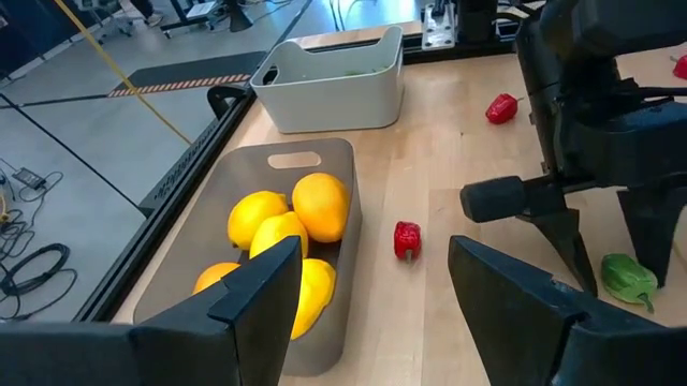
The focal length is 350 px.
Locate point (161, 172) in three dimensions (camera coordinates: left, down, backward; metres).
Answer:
(1.090, -0.146, -2.040)

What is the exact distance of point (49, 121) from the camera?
9.873 ft

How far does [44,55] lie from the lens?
4.242 metres

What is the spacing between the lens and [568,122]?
0.231m

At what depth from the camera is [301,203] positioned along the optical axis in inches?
12.51

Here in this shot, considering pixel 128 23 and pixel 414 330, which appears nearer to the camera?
pixel 414 330

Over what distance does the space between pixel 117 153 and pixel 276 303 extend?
272.4 cm

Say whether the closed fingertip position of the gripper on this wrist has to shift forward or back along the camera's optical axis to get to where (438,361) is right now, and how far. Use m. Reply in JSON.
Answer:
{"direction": "forward", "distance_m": 0.142}

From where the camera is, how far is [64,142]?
8.681 feet

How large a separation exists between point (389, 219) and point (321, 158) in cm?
9.2

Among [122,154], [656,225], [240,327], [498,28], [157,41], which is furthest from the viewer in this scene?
[157,41]

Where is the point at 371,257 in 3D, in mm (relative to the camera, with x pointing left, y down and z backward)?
(-24, 57, -327)

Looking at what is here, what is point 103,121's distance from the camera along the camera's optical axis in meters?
2.743

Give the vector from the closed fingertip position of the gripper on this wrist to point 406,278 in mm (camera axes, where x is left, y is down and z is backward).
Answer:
(-42, 52, -195)

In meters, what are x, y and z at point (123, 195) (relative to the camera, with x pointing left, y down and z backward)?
(1.214, -0.006, -1.883)

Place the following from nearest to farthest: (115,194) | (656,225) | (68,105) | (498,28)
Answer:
(656,225)
(498,28)
(115,194)
(68,105)

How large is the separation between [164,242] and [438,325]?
315 millimetres

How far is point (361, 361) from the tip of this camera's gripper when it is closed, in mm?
188

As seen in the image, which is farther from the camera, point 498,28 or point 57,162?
point 57,162

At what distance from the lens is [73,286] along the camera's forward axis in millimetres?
1526

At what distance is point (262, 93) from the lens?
0.450 m

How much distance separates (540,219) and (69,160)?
2980 millimetres

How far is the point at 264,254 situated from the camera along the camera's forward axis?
0.090 m

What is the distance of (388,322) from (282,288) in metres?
0.219

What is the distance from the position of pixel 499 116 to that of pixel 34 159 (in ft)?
10.623

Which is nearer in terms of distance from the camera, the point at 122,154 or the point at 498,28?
the point at 498,28

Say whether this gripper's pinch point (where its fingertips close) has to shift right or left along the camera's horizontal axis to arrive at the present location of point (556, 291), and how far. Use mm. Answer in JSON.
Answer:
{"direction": "right", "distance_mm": 32}
